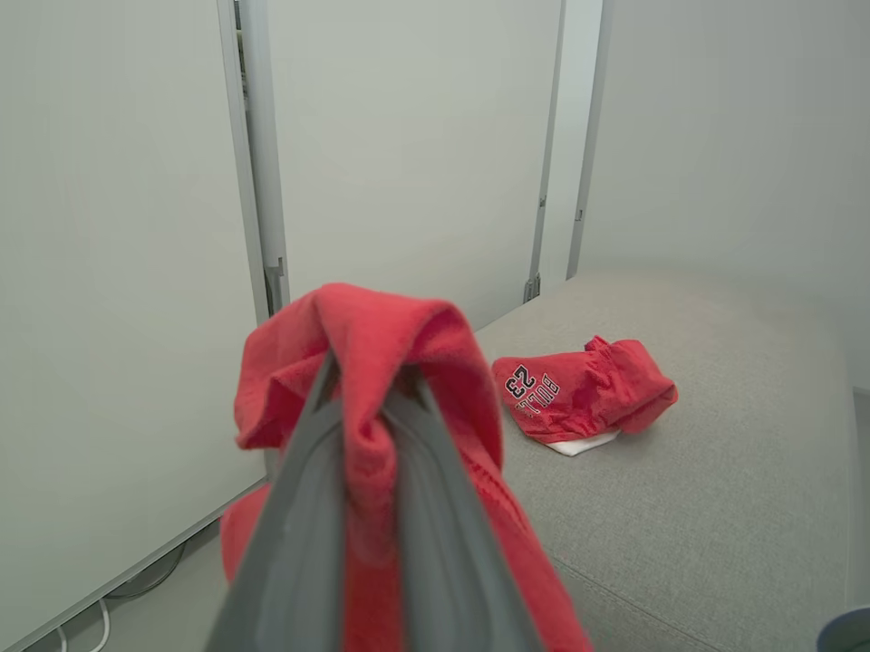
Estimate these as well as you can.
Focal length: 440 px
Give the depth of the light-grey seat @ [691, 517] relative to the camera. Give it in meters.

0.401 m or so.

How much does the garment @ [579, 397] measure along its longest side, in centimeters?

close to 16.7 cm

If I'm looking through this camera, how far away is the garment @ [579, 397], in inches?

Looks like 19.4 in.

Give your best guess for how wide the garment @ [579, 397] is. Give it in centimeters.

About 10.5 cm, judging by the image.

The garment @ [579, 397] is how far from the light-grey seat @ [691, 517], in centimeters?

About 14.9 cm apart.

